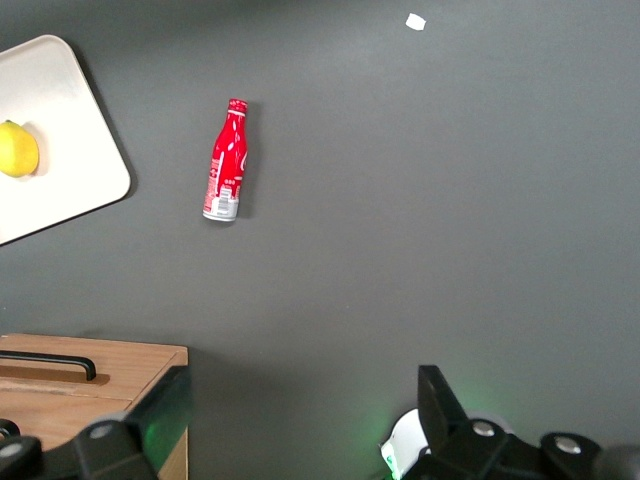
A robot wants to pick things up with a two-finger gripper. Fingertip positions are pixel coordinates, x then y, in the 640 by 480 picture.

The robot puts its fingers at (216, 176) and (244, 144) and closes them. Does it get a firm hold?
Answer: No

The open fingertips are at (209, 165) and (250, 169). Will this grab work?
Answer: Yes

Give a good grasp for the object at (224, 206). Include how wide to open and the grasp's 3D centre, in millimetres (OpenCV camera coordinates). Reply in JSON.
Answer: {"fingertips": [[209, 156], [251, 164]], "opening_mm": 70, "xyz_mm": [-151, -129, 619]}

